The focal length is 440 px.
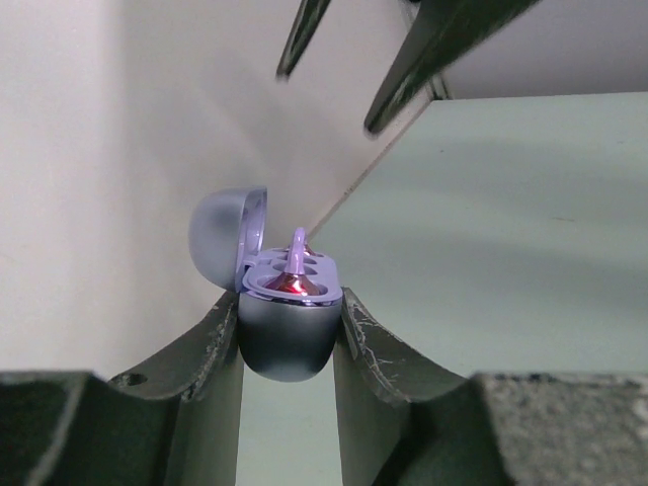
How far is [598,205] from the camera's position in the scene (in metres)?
0.490

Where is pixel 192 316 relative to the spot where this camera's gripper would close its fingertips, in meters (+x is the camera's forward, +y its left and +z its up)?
(0.436, 0.169, -0.081)

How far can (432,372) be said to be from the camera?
79 mm

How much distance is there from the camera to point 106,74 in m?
0.458

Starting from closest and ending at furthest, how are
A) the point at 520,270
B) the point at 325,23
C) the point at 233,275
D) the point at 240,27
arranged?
1. the point at 233,275
2. the point at 520,270
3. the point at 240,27
4. the point at 325,23

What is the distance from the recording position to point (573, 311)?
1.371 feet

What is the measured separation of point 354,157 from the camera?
2.413ft

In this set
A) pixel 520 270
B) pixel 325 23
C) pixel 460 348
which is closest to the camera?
pixel 460 348

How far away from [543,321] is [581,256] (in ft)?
0.286

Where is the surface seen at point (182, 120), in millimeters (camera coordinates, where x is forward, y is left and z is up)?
(526, 174, 150)

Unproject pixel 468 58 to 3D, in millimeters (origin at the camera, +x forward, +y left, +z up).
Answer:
(768, -249, 321)

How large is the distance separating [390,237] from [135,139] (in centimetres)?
34.5

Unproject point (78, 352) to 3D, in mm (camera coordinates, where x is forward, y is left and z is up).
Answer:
(492, 288, -129)

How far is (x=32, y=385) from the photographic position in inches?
1.27

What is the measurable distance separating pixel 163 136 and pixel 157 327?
0.798ft

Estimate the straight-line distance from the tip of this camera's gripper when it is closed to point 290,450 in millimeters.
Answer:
334

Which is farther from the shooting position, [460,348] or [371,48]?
[371,48]

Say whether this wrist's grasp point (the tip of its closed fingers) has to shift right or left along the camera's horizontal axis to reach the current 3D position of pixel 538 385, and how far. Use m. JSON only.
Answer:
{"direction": "right", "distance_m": 0.027}

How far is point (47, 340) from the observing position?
1.532 ft

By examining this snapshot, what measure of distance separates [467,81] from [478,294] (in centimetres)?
48.3

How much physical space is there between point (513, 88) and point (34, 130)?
2.326 ft

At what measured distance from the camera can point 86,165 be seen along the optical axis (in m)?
0.461

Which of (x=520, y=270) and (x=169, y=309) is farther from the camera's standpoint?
(x=169, y=309)

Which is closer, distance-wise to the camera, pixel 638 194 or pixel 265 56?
pixel 638 194

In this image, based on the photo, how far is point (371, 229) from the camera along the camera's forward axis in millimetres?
629

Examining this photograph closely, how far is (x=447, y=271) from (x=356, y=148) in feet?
1.000

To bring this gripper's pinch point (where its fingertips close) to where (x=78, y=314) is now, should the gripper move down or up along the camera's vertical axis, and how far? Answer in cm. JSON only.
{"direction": "down", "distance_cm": 6.3}
